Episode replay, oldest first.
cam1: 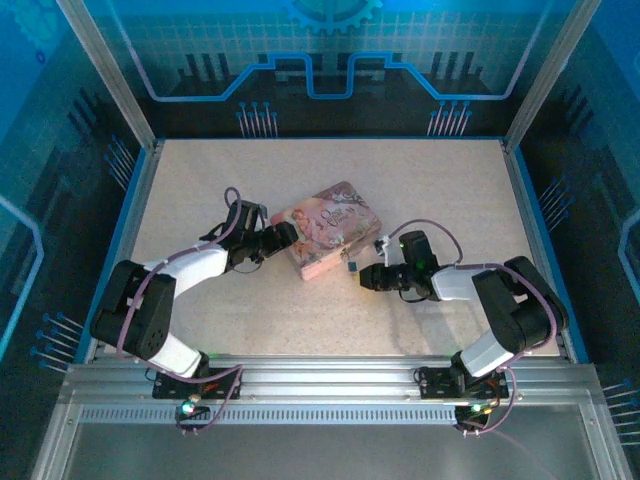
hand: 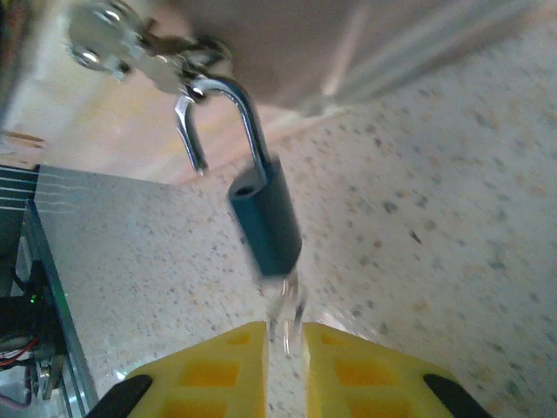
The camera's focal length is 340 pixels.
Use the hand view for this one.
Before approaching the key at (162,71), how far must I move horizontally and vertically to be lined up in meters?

left by 0.028m and up by 0.067m

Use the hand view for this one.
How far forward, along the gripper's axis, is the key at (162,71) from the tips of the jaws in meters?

0.015m

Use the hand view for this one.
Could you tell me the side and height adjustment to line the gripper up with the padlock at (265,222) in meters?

left by 0.004m and up by 0.037m

